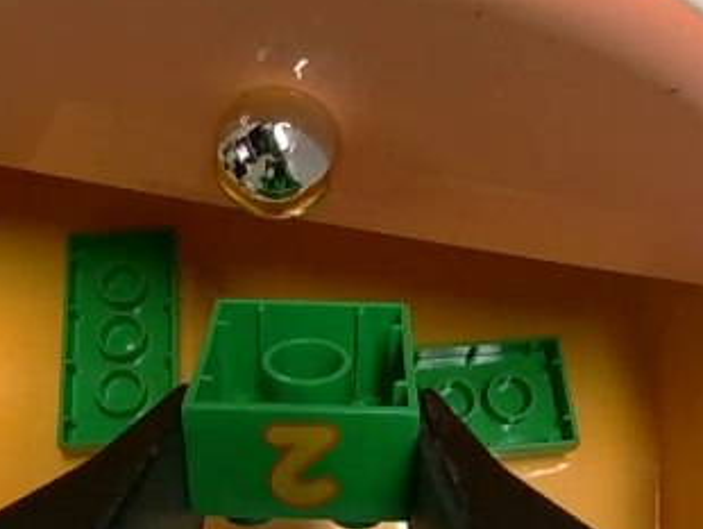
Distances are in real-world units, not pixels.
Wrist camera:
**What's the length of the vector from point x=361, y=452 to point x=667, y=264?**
A string stretched from point x=361, y=452 to point x=667, y=264 would measure 9.3 centimeters.

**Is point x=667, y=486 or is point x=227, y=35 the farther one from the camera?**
Comparing how far point x=667, y=486 and point x=227, y=35 are from the camera, the farther is point x=667, y=486.

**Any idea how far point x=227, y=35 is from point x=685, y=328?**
The real-world distance between point x=227, y=35 and point x=685, y=328 is approximately 15.2 centimeters.

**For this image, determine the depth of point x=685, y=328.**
The z-distance from the camera to point x=685, y=328 is 23.6 centimeters.

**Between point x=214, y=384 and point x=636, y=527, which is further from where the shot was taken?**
Of point x=636, y=527 and point x=214, y=384, the camera is farther from point x=636, y=527.

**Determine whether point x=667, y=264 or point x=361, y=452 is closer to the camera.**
For point x=667, y=264 versus point x=361, y=452, closer to the camera is point x=361, y=452.

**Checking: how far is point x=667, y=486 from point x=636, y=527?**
The 3D distance between point x=667, y=486 and point x=636, y=527 comes to 1.4 centimeters.

